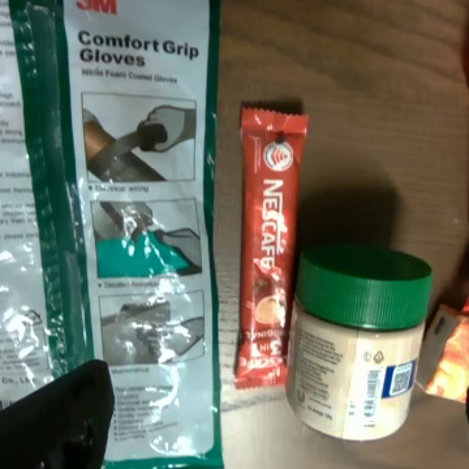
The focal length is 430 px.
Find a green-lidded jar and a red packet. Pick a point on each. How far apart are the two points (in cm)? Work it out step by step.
Green-lidded jar: at (364, 287), depth ≈ 18.2 cm
Red packet: at (274, 132), depth ≈ 21.0 cm
Offset across the image ≈ 8.3 cm
Depth offset = 21.0 - 18.2 = 2.8 cm
Distance = √(offset across the image² + depth offset²) = √(8.3² + 2.8²) = 8.8 cm
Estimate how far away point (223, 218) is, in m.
0.224
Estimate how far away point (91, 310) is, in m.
0.206
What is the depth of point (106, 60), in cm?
18.0
